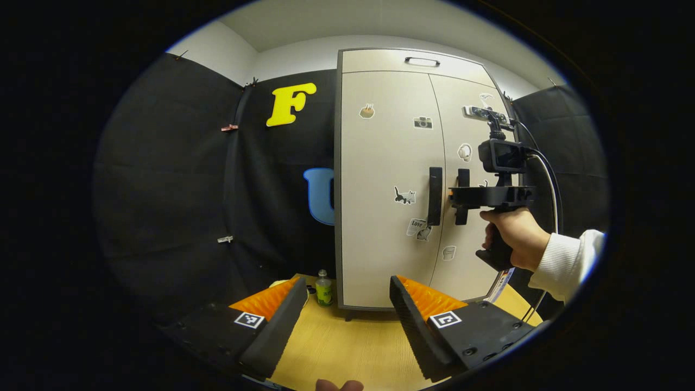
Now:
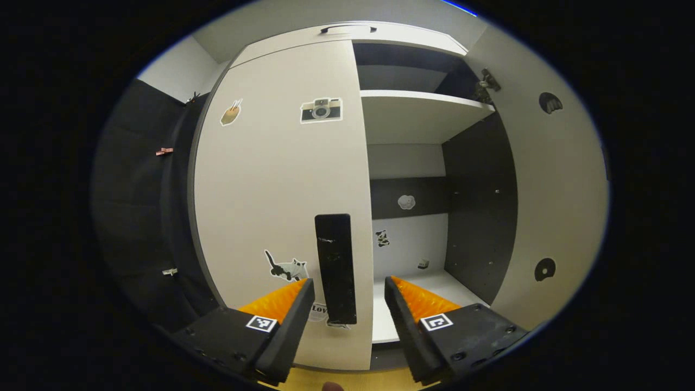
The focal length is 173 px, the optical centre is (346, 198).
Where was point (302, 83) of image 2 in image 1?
[411, 105]
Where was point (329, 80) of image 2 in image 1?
[424, 106]
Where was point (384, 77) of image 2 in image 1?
hidden
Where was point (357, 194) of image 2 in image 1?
[439, 162]
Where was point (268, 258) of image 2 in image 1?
[396, 191]
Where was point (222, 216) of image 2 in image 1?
[368, 168]
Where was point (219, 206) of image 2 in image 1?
[367, 163]
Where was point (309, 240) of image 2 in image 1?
[419, 181]
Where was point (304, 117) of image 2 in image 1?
[416, 125]
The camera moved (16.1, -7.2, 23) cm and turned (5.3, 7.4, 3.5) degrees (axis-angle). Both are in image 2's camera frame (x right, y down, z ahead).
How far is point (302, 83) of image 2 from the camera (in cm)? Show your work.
Same point in image 1: (411, 105)
Lens distortion: too large to triangulate
Depth ≈ 18.1 cm
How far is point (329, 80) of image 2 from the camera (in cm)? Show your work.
Same point in image 1: (424, 106)
Lens distortion: too large to triangulate
Depth ≈ 17.9 cm
